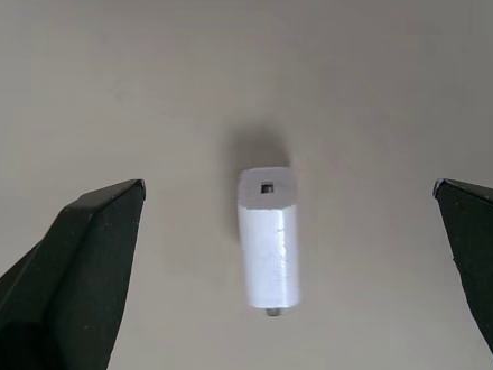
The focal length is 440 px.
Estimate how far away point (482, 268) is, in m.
0.084
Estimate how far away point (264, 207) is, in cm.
16.2
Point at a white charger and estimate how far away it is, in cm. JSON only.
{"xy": [267, 188], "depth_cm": 17.2}
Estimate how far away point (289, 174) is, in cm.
17.6
